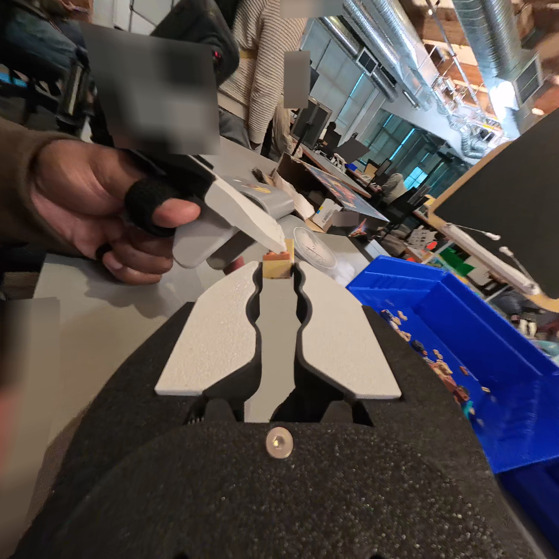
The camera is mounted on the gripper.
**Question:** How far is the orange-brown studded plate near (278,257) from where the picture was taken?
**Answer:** Roughly 13.5 centimeters.

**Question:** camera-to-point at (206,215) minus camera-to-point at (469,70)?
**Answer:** Around -421.1 centimeters, I think.

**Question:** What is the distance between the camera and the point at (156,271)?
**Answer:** 18.5 centimeters or so.

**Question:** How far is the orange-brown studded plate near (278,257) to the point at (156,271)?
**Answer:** 10.8 centimeters

